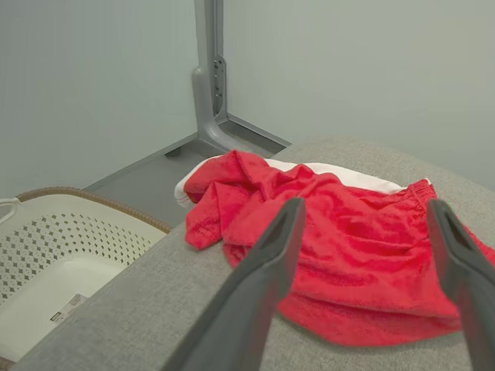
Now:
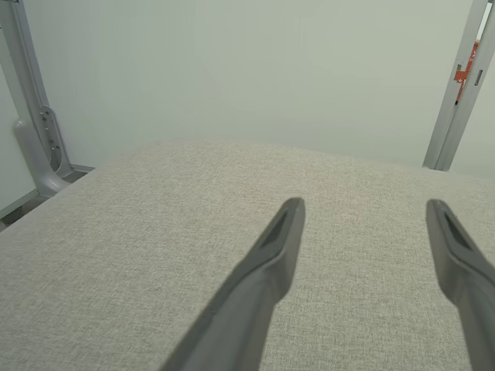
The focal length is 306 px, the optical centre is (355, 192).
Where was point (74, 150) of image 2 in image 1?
[234, 101]
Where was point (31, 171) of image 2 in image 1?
[197, 116]
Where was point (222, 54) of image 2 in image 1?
[400, 42]
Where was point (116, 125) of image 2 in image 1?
[275, 89]
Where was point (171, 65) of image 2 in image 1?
[345, 42]
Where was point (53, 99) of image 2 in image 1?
[228, 51]
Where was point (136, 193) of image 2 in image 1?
hidden
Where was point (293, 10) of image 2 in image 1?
out of view
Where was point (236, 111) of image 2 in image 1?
[393, 103]
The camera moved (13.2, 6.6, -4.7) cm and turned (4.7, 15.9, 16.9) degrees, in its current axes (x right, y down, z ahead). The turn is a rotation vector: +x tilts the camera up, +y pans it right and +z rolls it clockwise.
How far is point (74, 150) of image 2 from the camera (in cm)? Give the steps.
In image 1: (234, 101)
Lens distortion: too large to triangulate
Estimated depth ≈ 80.3 cm
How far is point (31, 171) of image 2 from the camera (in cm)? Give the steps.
In image 1: (197, 116)
Lens distortion: too large to triangulate
Estimated depth ≈ 67.5 cm
